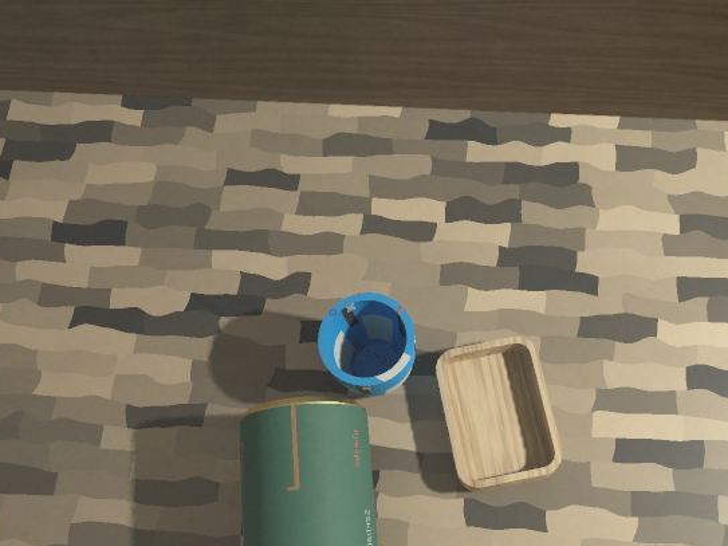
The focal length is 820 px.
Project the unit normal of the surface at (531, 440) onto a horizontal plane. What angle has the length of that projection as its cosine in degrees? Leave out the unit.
90

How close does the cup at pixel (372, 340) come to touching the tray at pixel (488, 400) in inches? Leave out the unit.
0.6

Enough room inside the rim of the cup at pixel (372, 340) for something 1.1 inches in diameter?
yes

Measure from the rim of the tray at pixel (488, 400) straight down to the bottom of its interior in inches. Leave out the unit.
0.6

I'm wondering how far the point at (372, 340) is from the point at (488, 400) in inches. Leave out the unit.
3.3

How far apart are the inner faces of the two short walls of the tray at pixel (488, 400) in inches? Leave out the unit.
3.0

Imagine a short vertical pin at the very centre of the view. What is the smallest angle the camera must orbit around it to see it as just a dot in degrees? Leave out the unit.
23

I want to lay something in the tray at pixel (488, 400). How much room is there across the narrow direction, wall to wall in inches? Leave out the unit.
2.2

